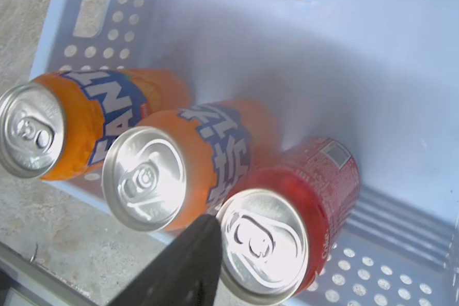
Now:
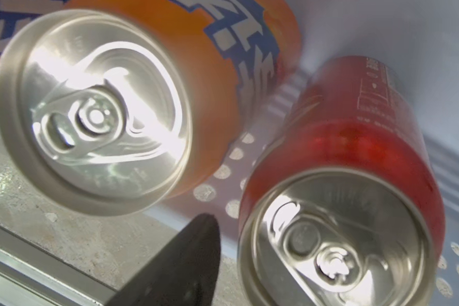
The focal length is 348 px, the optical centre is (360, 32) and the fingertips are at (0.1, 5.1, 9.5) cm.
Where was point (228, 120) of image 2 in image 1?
[207, 174]
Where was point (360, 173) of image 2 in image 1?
[268, 190]
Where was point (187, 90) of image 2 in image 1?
[184, 159]
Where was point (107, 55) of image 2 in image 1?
[150, 146]
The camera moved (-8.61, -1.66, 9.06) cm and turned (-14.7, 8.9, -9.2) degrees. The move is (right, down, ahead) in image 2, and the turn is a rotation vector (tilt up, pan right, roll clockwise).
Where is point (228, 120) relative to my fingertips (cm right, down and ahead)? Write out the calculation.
Match in image 1: (207, 174)
Lens distortion: small
Without the rotation = (207, 174) rotated by (14.7, -8.9, 9.2) degrees = (135, 55)
Disparity in x = 135 - 228 = -93 px
Pixels from centre = 135 - 360 = -225 px
Depth = (focal length * move right - pixels from centre * move ahead) / disparity = (348 * (-8.61) - (-225) * 9.06) / (-93) = (-2996.28 - (-2038.5)) / (-93) = -957.78 / (-93) = 10.3 cm
Right of the camera: about -3.9 cm
Down from the camera: about 2.4 cm
From the fingertips = (right, down, depth) - fingertips = (-3.9, 2.4, 10.3) - (0.1, 5.1, 9.5) = (-4.0, -2.7, 0.8) cm
Is that point where the fingertips would close? no
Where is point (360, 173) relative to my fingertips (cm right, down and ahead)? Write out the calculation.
Match in image 1: (268, 190)
Lens distortion: small
Without the rotation = (268, 190) rotated by (14.7, -8.9, 9.2) degrees = (199, 77)
Disparity in x = 199 - 360 = -161 px
Pixels from centre = 199 - 360 = -161 px
Depth = (focal length * move right - pixels from centre * move ahead) / disparity = (348 * (-8.61) - (-161) * 9.06) / (-161) = (-2996.28 - (-1458.66)) / (-161) = -1537.62 / (-161) = 9.6 cm
Right of the camera: about 0.0 cm
Down from the camera: about 3.6 cm
From the fingertips = (right, down, depth) - fingertips = (0.0, 3.6, 9.6) - (0.1, 5.1, 9.5) = (-0.1, -1.5, 0.1) cm
Is that point where the fingertips would close? maybe
